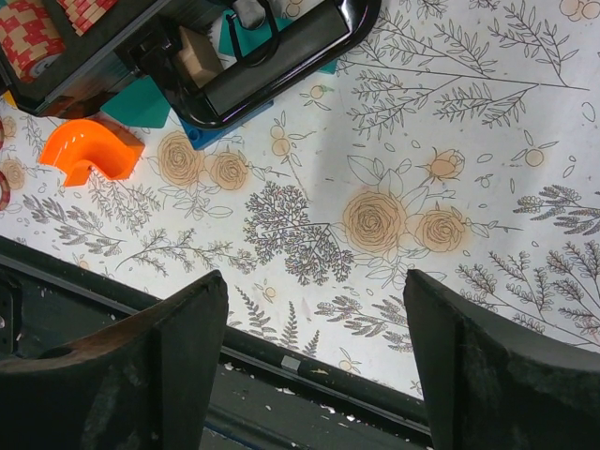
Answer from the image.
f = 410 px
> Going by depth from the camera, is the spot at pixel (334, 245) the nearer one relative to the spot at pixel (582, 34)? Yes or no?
no
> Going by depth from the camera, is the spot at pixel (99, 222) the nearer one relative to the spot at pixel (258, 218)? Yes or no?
no
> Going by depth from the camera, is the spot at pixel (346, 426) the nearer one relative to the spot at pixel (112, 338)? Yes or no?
no
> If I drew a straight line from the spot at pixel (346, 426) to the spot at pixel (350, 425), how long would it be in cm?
approx 0.3 cm
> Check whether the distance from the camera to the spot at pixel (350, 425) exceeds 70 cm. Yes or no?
no
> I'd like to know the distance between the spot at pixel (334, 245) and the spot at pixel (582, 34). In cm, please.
About 17.8 cm apart.
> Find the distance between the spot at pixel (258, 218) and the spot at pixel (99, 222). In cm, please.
Around 14.4 cm.
